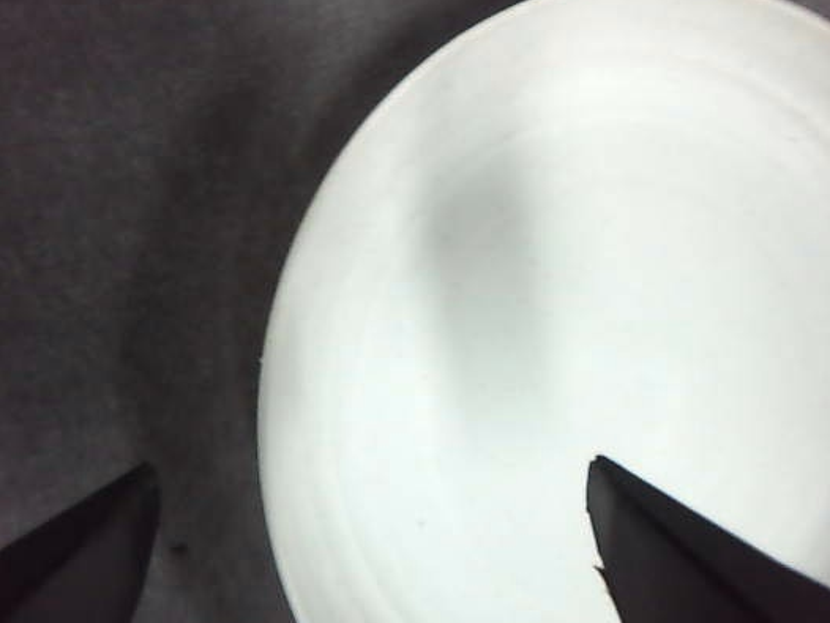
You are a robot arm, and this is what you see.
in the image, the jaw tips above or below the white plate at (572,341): below
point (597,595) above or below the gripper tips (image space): below
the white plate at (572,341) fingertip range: 3.4 in
